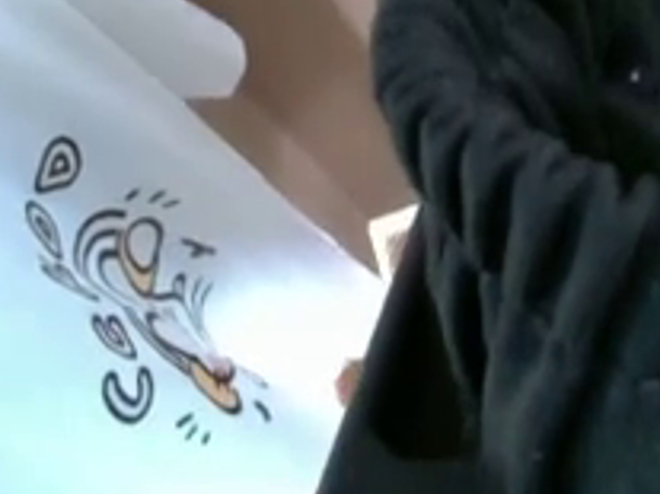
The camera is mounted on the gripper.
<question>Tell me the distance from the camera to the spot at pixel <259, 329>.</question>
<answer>~82.4 cm</answer>
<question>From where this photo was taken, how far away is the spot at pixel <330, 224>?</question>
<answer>~130.9 cm</answer>
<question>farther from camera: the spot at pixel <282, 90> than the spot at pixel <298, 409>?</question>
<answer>yes</answer>
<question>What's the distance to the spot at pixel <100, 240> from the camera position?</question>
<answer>~64.0 cm</answer>
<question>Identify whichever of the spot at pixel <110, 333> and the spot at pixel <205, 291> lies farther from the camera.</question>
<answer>the spot at pixel <205, 291></answer>
